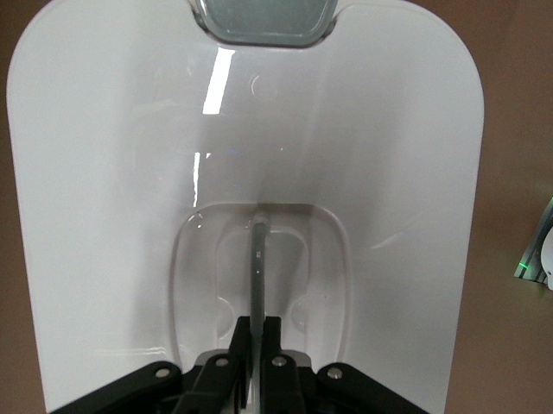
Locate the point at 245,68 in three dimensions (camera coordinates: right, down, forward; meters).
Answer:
(-0.017, -0.073, 0.172)

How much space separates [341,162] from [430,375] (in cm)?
15.1

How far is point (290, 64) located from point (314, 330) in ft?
0.51

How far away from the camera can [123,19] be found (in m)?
0.16

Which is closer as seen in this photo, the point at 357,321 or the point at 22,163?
the point at 22,163

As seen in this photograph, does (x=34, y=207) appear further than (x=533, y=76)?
No

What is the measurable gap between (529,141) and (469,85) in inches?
17.50

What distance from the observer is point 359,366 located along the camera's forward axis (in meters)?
0.21

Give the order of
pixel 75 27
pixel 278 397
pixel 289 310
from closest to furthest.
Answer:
pixel 278 397 < pixel 75 27 < pixel 289 310

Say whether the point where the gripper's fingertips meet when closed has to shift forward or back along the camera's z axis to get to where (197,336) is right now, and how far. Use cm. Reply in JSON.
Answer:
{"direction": "forward", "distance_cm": 3.1}

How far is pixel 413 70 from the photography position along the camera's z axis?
0.570 ft

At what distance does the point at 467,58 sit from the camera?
0.17 metres

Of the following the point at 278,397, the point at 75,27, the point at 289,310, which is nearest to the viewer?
the point at 278,397

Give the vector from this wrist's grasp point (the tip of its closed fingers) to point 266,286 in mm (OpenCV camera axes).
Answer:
(3, -18, 32)

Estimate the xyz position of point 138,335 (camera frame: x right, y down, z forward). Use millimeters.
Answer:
(-81, 72, 193)

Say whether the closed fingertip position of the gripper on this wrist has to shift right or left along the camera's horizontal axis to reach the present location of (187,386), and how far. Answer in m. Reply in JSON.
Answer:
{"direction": "left", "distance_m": 0.020}

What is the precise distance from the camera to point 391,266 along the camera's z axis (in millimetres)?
206

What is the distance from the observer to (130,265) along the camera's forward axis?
0.19 m

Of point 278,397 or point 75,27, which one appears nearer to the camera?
point 278,397

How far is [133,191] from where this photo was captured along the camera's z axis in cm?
18.6

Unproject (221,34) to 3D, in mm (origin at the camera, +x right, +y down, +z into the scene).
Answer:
(-29, -89, 168)

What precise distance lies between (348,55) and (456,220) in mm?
115

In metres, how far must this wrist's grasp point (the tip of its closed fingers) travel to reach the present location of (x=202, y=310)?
0.05

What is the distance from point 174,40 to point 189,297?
139mm

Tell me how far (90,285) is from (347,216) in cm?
15.2

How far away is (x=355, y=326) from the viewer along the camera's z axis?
0.688 feet

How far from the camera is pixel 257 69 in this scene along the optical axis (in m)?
0.17
